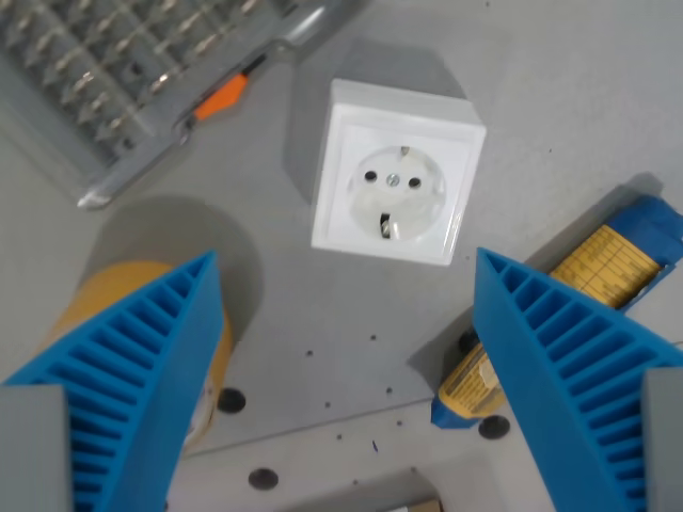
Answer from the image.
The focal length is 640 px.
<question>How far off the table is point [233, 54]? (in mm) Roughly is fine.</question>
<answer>17 mm</answer>
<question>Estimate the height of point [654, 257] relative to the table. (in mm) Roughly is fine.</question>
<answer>31 mm</answer>
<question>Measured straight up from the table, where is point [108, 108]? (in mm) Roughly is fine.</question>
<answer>15 mm</answer>
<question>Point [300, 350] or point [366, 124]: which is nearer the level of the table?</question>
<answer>Point [300, 350]</answer>
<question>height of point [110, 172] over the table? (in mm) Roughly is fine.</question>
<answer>17 mm</answer>
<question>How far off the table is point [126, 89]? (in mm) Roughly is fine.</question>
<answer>16 mm</answer>
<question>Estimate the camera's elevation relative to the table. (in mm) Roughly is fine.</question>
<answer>293 mm</answer>
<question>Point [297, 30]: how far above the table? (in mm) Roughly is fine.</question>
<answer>16 mm</answer>
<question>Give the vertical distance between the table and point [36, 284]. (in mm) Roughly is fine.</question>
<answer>0 mm</answer>
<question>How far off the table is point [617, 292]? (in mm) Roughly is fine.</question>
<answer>31 mm</answer>
